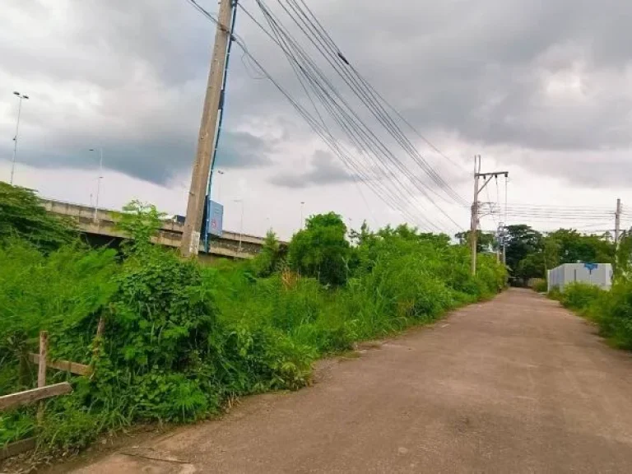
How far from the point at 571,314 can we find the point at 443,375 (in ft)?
62.5

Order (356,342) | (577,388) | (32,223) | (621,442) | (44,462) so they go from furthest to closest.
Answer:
(32,223) > (356,342) > (577,388) > (621,442) > (44,462)

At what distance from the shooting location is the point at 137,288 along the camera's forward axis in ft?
17.3

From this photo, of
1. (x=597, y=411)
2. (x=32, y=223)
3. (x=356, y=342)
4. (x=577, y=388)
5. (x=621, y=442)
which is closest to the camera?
(x=621, y=442)

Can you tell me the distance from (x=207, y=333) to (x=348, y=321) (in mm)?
6136

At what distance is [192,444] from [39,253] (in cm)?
506

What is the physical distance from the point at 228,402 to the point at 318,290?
7.41m

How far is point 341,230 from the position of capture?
15938 millimetres

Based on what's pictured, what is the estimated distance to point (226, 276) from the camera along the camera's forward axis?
26.1 ft

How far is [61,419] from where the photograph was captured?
445 cm

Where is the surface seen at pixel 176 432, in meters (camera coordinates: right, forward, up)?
(-1.34, 4.81, -1.87)

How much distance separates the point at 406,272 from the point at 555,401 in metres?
8.40

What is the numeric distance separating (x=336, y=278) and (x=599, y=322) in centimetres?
858

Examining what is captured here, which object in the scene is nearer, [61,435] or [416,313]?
[61,435]

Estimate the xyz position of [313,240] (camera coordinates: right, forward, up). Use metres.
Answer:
(-0.06, 15.38, -0.11)

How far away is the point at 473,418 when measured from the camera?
5586 mm

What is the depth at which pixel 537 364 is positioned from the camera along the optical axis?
9.44 m

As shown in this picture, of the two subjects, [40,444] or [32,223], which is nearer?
[40,444]

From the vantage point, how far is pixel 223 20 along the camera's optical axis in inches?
311

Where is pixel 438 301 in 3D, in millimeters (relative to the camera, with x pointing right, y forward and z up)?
(4139, 16984, -2188)

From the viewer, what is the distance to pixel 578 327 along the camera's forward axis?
17531 mm

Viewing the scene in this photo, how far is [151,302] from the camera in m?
5.29
